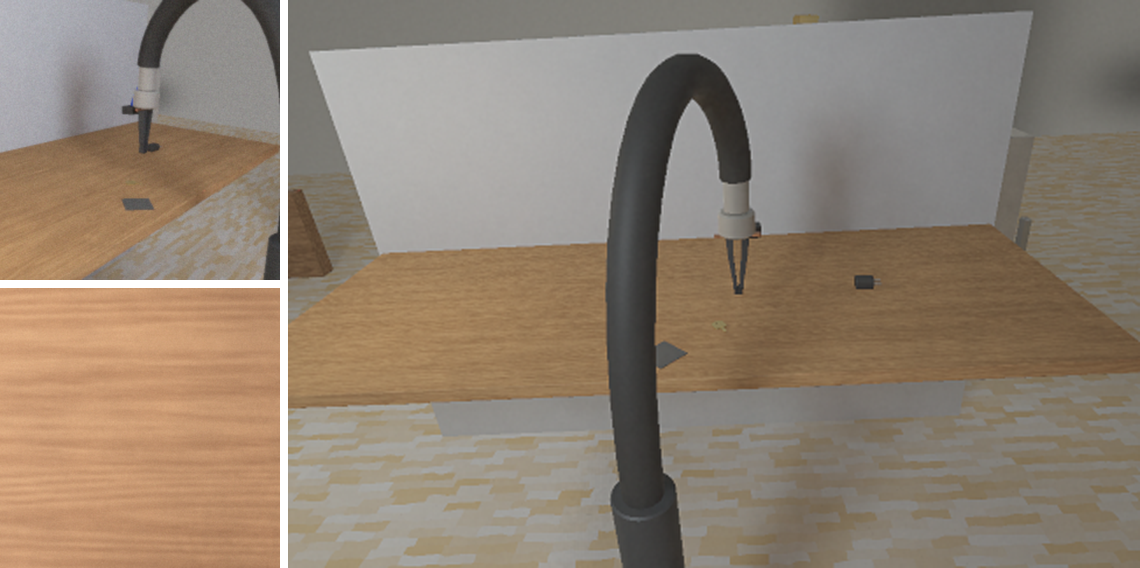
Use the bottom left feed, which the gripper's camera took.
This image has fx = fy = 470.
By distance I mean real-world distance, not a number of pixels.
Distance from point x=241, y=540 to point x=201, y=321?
8.7 cm.
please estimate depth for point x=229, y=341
18.3 cm.
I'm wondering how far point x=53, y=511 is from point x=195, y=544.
5.7 cm.
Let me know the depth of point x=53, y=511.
18.1 cm.
